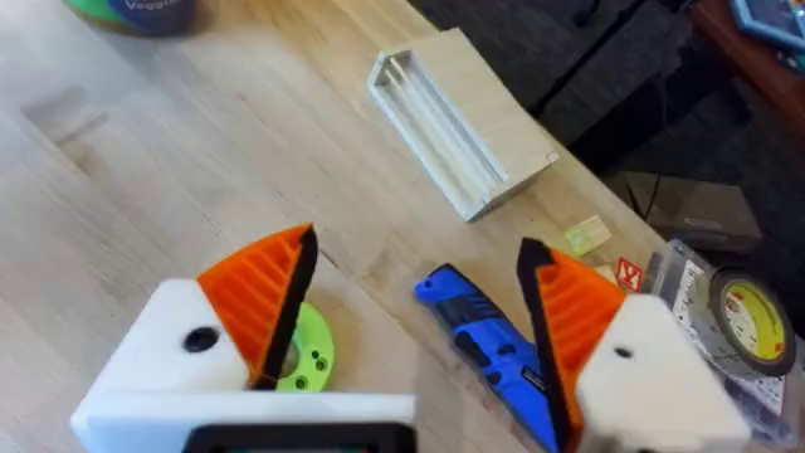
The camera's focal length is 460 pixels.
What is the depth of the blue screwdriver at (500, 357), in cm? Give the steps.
Real size ≈ 4.5 cm
Edge pixels: (482, 373), (523, 338)
Size in pixels = √((523 − 482)² + (373 − 338)²) = 54 px
Distance = focal length × real size ÷ size in pixels = 460 × 4.5 ÷ 54 = 38.3 cm
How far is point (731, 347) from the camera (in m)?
0.44
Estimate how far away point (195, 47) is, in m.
0.44
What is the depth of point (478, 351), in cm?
38.1
